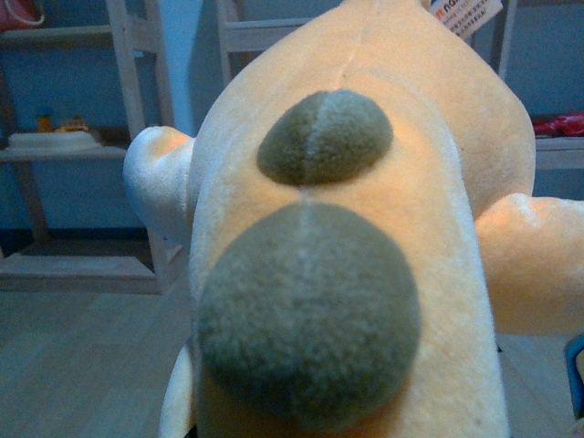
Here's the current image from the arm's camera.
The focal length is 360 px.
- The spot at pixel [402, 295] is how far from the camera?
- 2.8 inches
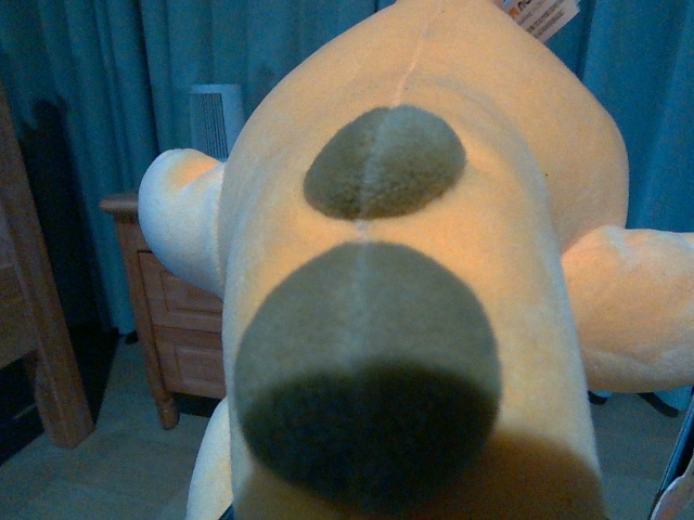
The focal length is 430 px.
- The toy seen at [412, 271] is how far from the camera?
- 3.0 inches
